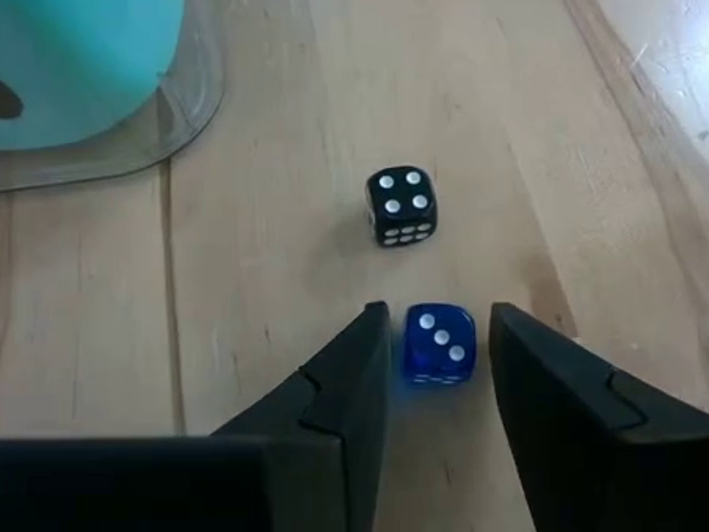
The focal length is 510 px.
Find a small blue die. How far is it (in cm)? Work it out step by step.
Location: (439, 336)
Edge pixels: (439, 305), (439, 383)
Apparent span = 383 - 305 = 78 px
Actual span ≈ 1.5 cm
Distance from the camera = focal length × actual span / apparent span = 510 × 1.5 / 78 = 9.8 cm
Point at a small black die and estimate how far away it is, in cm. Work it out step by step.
Location: (400, 192)
Edge pixels: (396, 167), (409, 244)
Apparent span = √((409 - 396)² + (244 - 167)²) = 78 px
Actual span ≈ 1.7 cm
Distance from the camera = focal length × actual span / apparent span = 510 × 1.7 / 78 = 11.1 cm
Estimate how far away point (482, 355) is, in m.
0.11
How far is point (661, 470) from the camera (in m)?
0.05
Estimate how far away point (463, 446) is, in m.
0.10
